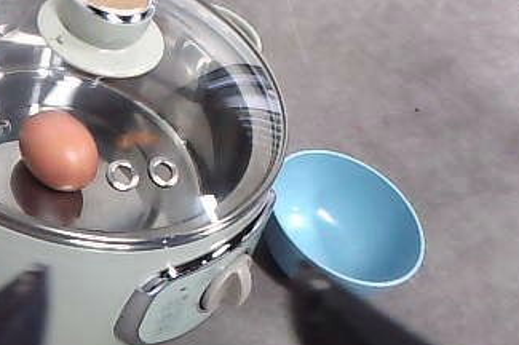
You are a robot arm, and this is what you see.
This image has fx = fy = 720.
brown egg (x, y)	(59, 149)
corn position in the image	Not in view.
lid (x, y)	(176, 99)
